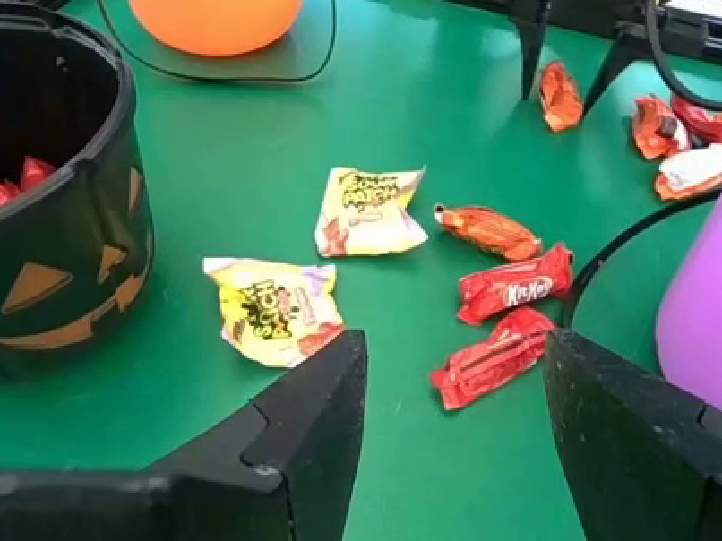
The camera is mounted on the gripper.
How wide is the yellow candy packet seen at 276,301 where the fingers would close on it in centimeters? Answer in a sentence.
That'd be about 6.7 centimeters.

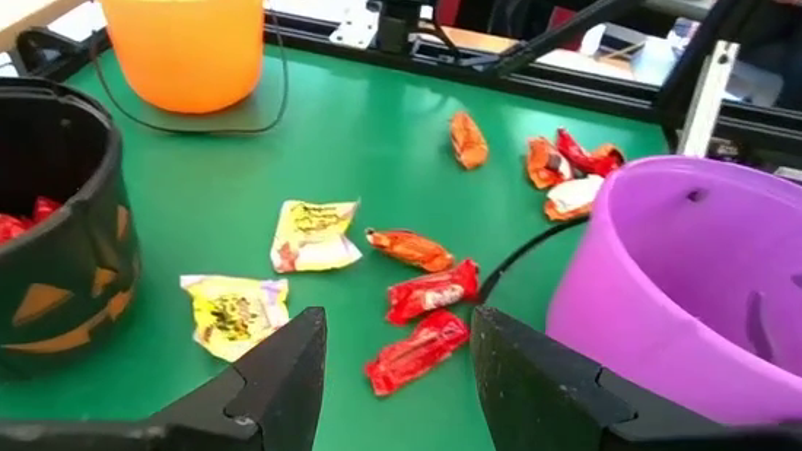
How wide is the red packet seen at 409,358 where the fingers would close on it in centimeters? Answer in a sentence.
That'd be about 2.7 centimeters.

